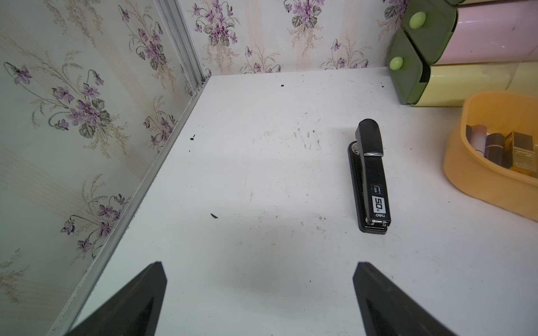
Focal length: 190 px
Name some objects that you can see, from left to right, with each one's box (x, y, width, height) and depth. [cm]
1. black stapler: [348, 119, 43, 115]; 25.5 cm
2. green plastic drawer unit: [387, 28, 43, 76]; 35.2 cm
3. green plastic drawer unit: [403, 0, 55, 64]; 31.3 cm

